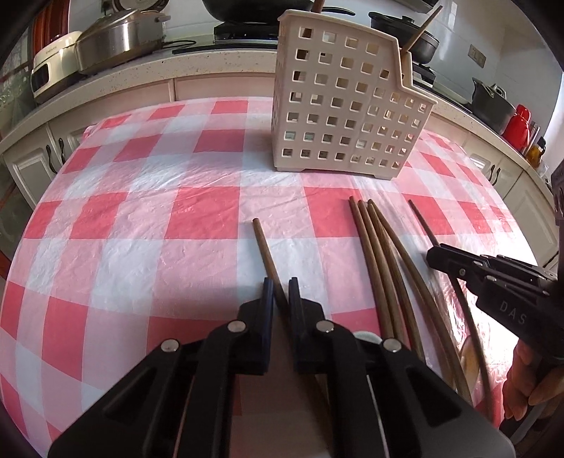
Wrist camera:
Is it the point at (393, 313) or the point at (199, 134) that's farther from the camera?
point at (199, 134)
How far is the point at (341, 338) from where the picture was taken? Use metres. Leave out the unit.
0.071
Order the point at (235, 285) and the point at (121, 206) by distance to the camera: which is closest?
point at (235, 285)
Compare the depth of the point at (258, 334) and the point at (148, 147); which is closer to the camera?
point at (258, 334)
